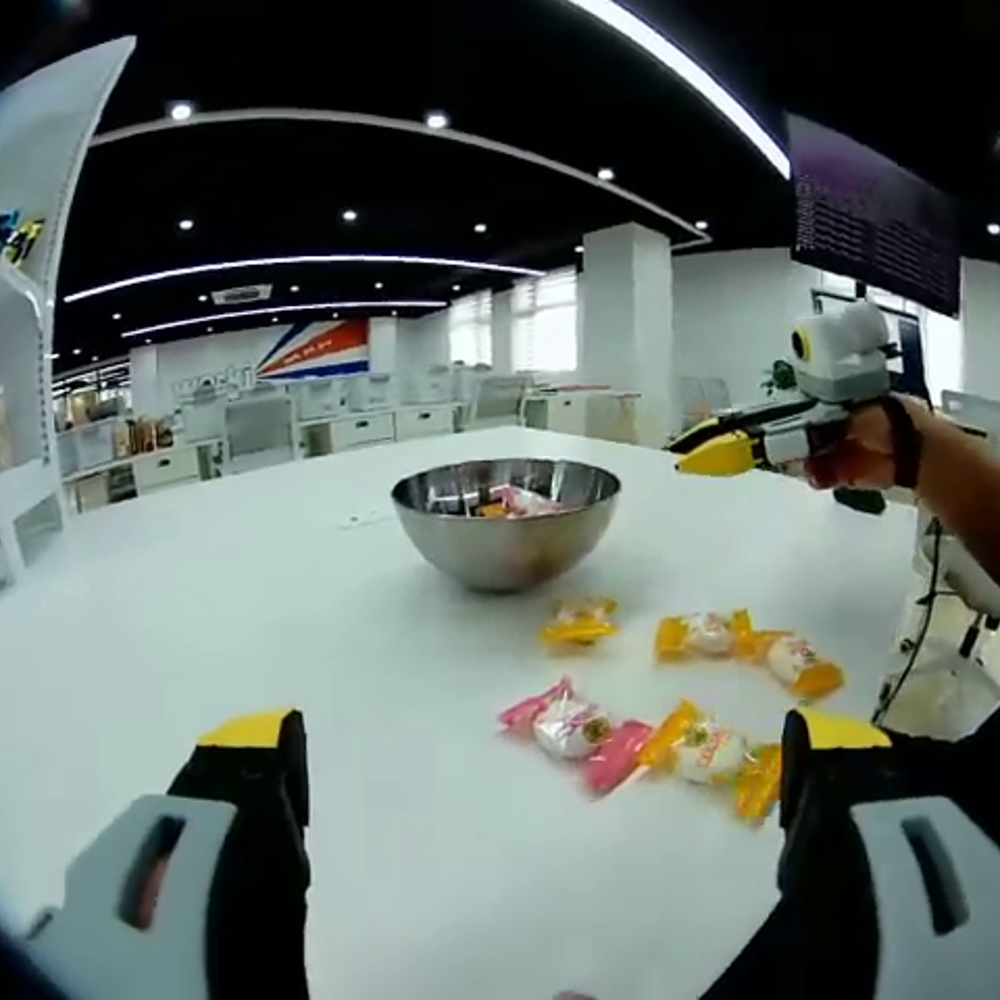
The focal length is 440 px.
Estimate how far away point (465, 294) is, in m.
6.244
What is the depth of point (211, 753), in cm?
6.5
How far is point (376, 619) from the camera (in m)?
0.331
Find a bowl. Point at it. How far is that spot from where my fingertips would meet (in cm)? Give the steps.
Where the fingertips would meet: pixel (536, 677), depth: about 12.4 cm
Bowl: pixel (486, 553), depth: about 30.9 cm
Forward = object depth - fingertip depth = 30.9 - 12.4 = 18.5 cm
Right of the fingertips: about -3.9 cm
Down from the fingertips: about -1.8 cm
Distance = sqrt(forward^2 + right^2 + down^2) = sqrt(18.5^2 + (-3.9)^2 + (-1.8)^2) = 19.0 cm
